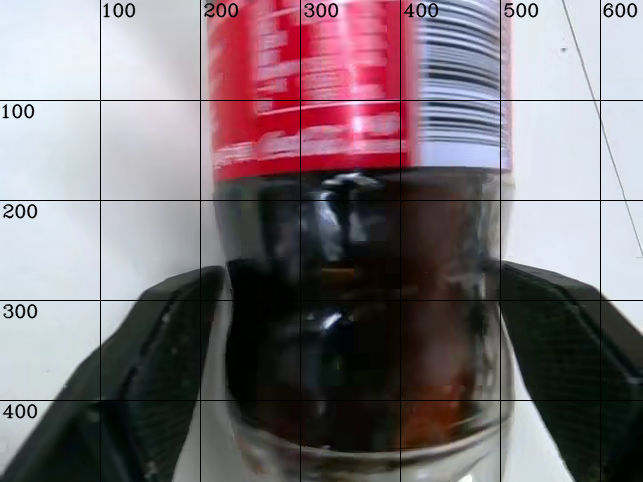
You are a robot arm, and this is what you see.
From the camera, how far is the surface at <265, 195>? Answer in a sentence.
I'd say 6.6 centimetres.

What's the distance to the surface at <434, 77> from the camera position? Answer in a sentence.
The surface at <434, 77> sits about 6.5 centimetres away.

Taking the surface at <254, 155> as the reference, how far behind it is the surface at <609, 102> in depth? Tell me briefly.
About 11.3 centimetres.

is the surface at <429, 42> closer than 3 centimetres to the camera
No.

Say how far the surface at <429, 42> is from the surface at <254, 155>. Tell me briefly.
Around 3.4 centimetres.

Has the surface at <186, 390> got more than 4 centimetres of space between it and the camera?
Yes.

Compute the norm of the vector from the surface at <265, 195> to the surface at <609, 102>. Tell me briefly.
18.9 centimetres or so.

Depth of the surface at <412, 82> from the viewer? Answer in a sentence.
It's roughly 6.5 centimetres from the lens.

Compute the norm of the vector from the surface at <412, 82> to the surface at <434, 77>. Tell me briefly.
Around 0.4 centimetres.

